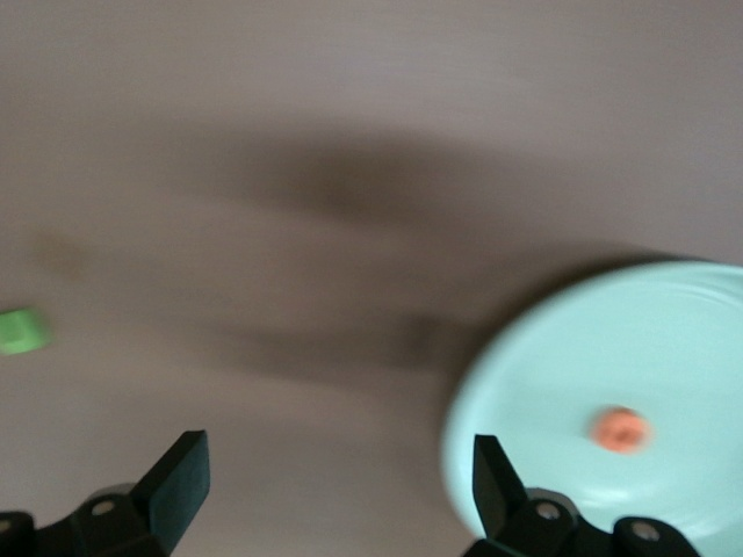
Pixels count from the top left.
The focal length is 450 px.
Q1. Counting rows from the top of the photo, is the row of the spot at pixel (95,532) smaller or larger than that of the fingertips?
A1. larger

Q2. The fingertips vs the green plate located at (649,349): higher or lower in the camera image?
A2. lower

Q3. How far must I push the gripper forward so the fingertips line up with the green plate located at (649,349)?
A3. 6.1 cm

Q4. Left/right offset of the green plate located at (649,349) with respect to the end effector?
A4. 15.0 cm to the right

